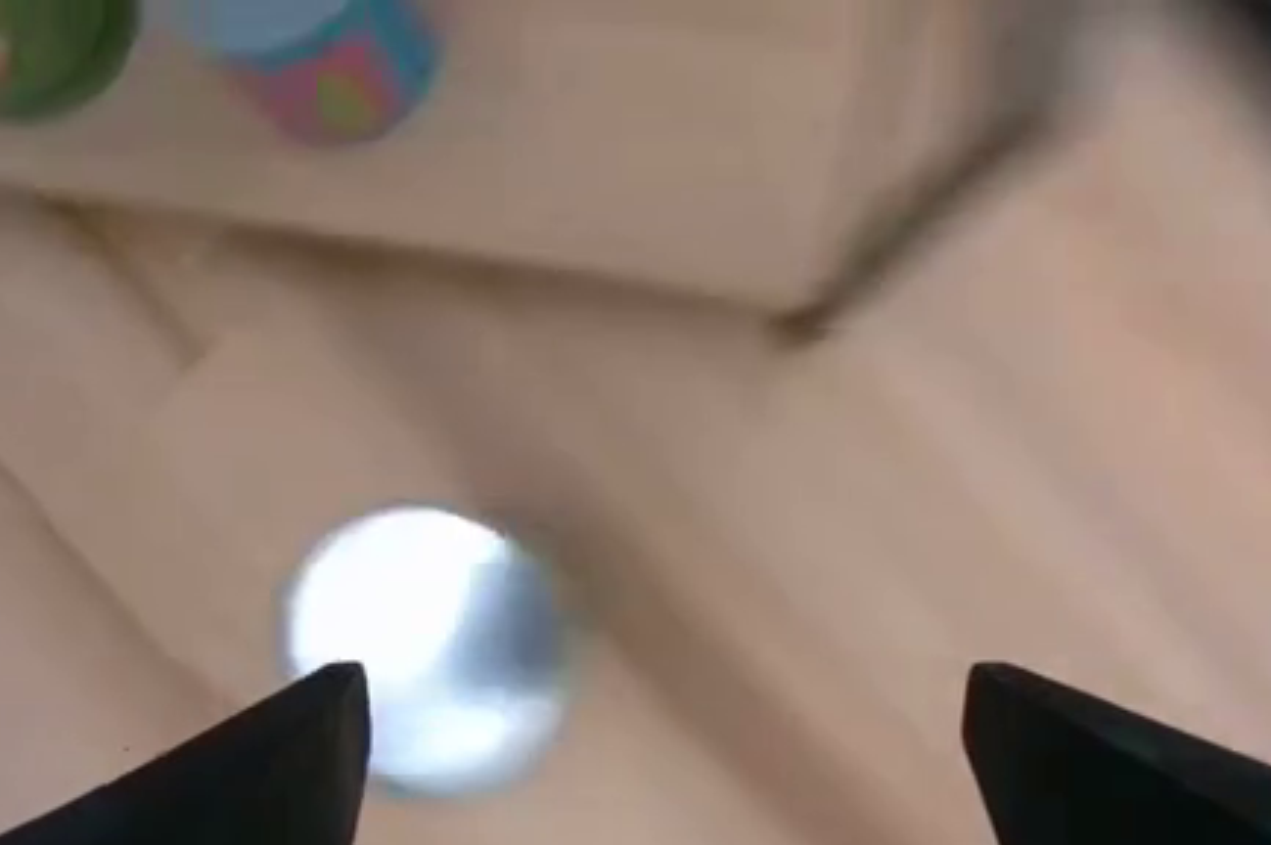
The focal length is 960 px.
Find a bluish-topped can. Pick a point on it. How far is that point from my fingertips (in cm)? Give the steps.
Where the fingertips would meet: pixel (683, 698), depth: about 10.9 cm
Bluish-topped can: pixel (327, 60), depth: about 23.0 cm
Ahead = object depth - fingertip depth = 23.0 - 10.9 = 12.1 cm
Right of the fingertips: about -7.4 cm
Down from the fingertips: about -13.3 cm
Distance = sqrt(ahead^2 + right^2 + down^2) = sqrt(12.1^2 + (-7.4)^2 + (-13.3)^2) = 19.4 cm
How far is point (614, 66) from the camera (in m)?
0.260
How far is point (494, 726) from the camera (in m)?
0.216
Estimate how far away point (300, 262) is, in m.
0.311
